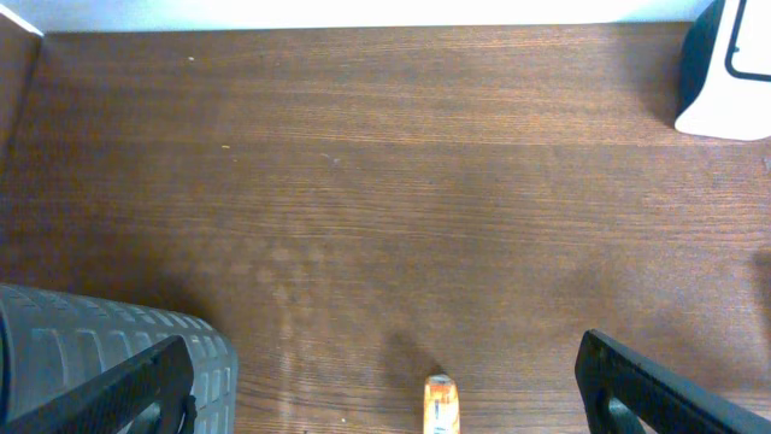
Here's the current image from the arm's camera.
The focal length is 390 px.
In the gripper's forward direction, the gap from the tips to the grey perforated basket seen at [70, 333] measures 6.5 centimeters.
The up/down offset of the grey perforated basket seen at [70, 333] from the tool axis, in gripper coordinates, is 5.3 centimeters down.
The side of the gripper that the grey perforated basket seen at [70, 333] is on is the left.
